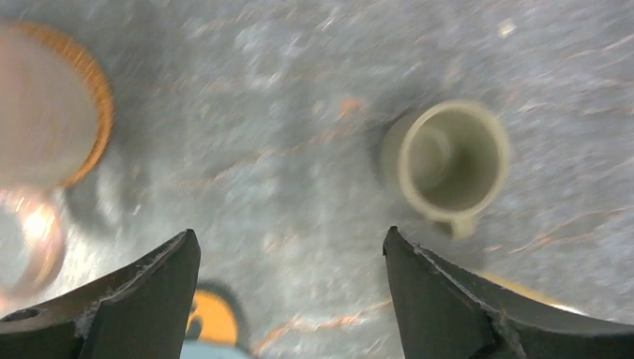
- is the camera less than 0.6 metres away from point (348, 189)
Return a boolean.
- True
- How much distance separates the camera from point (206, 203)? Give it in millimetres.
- It's 258 millimetres away.
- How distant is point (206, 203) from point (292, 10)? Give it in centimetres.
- Approximately 13.4 centimetres.
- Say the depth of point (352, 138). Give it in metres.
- Looks like 0.275 metres.
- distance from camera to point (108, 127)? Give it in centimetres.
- That's 23.8 centimetres.
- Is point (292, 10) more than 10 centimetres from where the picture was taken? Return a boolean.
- True
